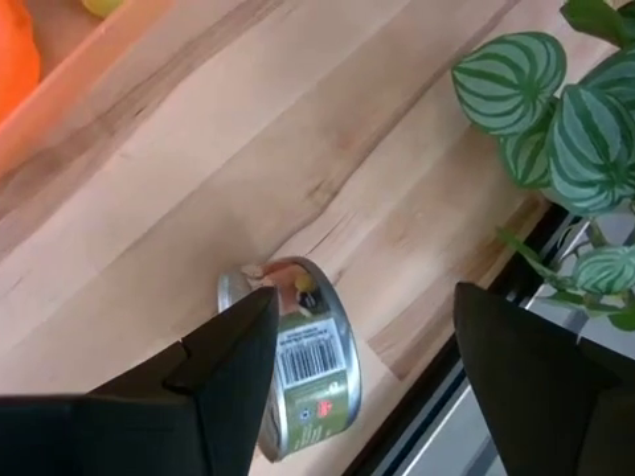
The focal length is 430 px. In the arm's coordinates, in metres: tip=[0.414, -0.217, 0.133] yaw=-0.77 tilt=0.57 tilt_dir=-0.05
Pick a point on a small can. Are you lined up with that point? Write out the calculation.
Small can: at (299, 366)
Spot straight below the gripper: (286, 285)
Error right in the picture ≈ 0.000 m
Error up in the picture ≈ -0.029 m
Picture right, in the arm's axes = (cos(yaw), sin(yaw)) = (cos(-0.77), sin(-0.77)) = (0.718, -0.696)
Picture up, in the arm's axes = (-sin(yaw), cos(yaw)) = (0.696, 0.718)
Move = error right × picture right + error up × picture up = 0.000 × (0.718, -0.696) + (-0.029) × (0.696, 0.718) = (-0.020, -0.021) m
Goal = tip + move = (0.414, -0.217) + (-0.020, -0.021) = (0.394, -0.238) m
Length of the move = √((-0.020)² + (-0.021)²) = 0.029 m
Lined up (within 0.02 m)? 0.029 ≥ 0.02, so no
